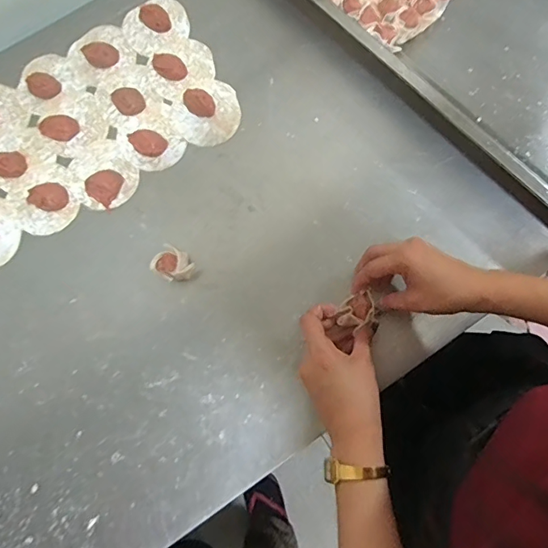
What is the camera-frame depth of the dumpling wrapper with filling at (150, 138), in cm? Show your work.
Edges: (116, 141), (186, 141)
Real size across the view ≈ 8.3 cm
Size in pixels = 186 − 116 = 70 px
Focal length ≈ 450 px
Distance = focal length × real size ÷ size in pixels = 450 × 8.3 ÷ 70 = 53.4 cm
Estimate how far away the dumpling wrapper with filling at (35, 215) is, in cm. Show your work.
Edges: (0, 202), (80, 202)
Real size across the view ≈ 9.4 cm
Size in pixels = 80 − 0 = 80 px
Distance = focal length × real size ÷ size in pixels = 450 × 9.4 ÷ 80 = 52.9 cm
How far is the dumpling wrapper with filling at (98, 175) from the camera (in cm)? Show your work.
Edges: (67, 170), (139, 170)
Real size across the view ≈ 8.4 cm
Size in pixels = 139 − 67 = 72 px
Distance = focal length × real size ÷ size in pixels = 450 × 8.4 ÷ 72 = 52.5 cm
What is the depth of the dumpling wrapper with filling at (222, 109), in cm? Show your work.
Edges: (169, 113), (241, 113)
Real size across the view ≈ 8.6 cm
Size in pixels = 241 − 169 = 72 px
Distance = focal length × real size ÷ size in pixels = 450 × 8.6 ÷ 72 = 53.8 cm
